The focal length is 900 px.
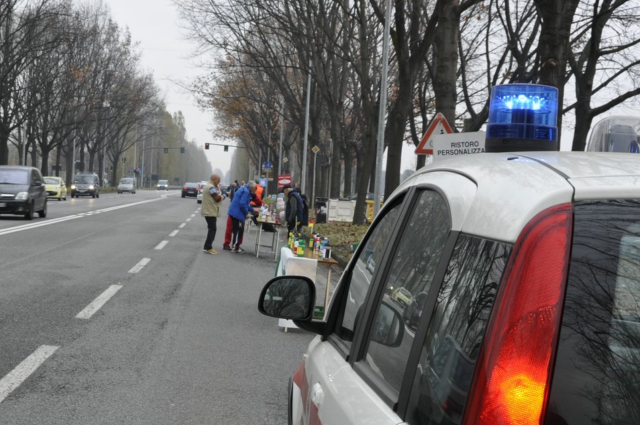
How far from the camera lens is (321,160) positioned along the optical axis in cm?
5086

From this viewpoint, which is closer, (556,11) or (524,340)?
(524,340)

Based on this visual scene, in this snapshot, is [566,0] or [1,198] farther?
[1,198]

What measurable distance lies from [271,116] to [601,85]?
3985 cm

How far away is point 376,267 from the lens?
2.78 metres

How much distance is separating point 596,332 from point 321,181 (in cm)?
6034

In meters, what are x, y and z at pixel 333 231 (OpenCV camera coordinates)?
(0.42, 0.61, 28.48)

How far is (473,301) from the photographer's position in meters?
1.71

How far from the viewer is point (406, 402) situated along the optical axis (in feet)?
5.99

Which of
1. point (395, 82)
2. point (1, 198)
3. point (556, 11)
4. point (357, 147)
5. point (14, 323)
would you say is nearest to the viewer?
point (14, 323)

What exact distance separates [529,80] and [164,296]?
50.8 feet

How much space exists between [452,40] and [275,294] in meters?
14.3

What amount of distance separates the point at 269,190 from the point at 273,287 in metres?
47.7

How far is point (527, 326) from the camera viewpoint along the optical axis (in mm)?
1551

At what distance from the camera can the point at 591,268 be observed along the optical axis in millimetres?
1592

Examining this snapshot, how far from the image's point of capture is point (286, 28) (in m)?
30.2

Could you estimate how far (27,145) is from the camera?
5867 cm

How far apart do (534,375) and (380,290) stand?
1069 millimetres

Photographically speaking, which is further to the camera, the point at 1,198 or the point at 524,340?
the point at 1,198

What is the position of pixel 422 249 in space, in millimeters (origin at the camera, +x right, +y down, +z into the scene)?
(255, 93, 2277)

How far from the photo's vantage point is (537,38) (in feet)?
89.3

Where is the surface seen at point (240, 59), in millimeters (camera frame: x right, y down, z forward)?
(-3367, -6436, 37984)

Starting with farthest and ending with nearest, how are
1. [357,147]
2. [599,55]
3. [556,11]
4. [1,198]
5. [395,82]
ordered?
1. [357,147]
2. [395,82]
3. [1,198]
4. [599,55]
5. [556,11]
